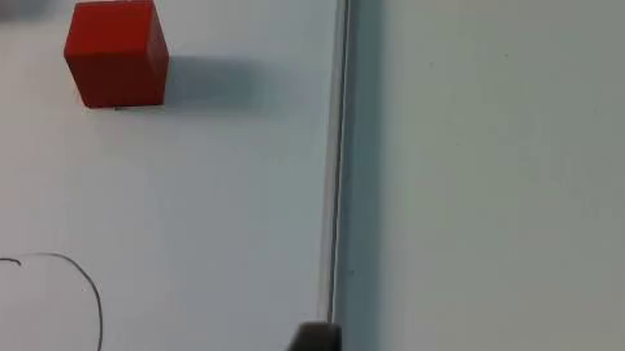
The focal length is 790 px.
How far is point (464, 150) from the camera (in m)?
0.507
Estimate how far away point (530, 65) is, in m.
0.557
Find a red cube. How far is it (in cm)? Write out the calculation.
Pixel: (114, 51)
Opposite edges: (114, 1), (118, 105)
Size in pixels = sqrt((118 - 114)**2 + (105 - 1)**2) = 104 px
Real size ~ 6.7 cm
Depth = focal length * real size / size in pixels = 790 * 6.7 / 104 = 50.9 cm
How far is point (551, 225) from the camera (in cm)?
46.6
